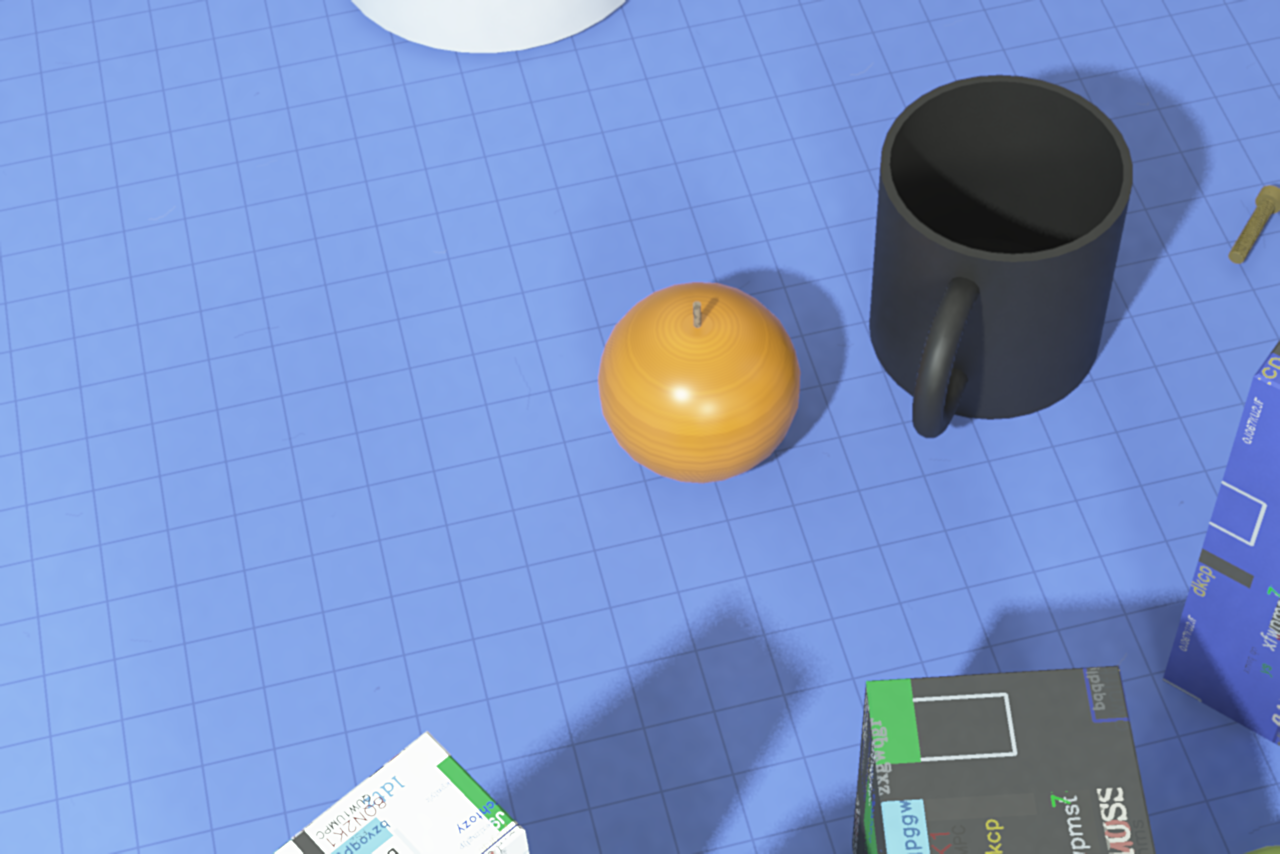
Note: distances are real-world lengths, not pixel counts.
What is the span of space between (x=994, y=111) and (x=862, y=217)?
0.080 m

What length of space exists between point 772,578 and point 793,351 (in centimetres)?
7.3

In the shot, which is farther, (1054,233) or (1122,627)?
(1054,233)

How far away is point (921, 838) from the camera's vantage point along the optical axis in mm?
565

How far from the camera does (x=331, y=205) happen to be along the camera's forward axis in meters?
0.827

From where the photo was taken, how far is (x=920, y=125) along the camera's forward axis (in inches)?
29.17

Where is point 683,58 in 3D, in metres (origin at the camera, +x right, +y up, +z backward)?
(0.016, 0.140, -0.864)

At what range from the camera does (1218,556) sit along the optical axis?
0.636 metres

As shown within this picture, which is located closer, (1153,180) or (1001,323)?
(1001,323)

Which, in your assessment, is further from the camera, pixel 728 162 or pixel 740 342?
pixel 728 162

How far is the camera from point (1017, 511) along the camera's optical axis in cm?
73.8

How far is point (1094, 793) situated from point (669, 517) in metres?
0.210

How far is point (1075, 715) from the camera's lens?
583 millimetres

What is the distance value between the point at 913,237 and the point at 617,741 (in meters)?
0.180

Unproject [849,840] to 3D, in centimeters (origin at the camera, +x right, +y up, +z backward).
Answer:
(6.2, -12.2, -67.3)

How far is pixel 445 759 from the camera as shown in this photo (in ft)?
1.692

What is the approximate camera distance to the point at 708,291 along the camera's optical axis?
0.724 m
